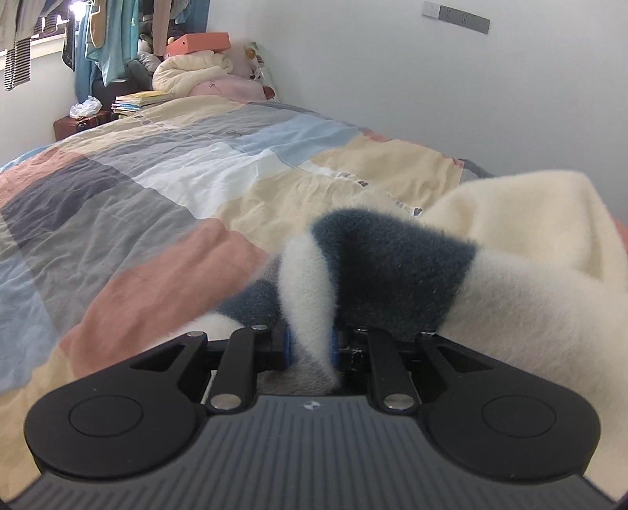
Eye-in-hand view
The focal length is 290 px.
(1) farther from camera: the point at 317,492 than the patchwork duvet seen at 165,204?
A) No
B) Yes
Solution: A) No
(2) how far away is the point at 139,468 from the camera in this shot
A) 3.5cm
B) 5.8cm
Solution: A) 3.5cm
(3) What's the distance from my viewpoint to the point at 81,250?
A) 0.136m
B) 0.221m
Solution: B) 0.221m
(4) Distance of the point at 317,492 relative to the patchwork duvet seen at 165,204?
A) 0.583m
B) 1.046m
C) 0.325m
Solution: C) 0.325m
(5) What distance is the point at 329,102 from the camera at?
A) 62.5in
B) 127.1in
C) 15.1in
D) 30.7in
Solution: A) 62.5in
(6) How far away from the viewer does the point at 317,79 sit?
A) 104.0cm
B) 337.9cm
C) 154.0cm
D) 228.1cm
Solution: C) 154.0cm
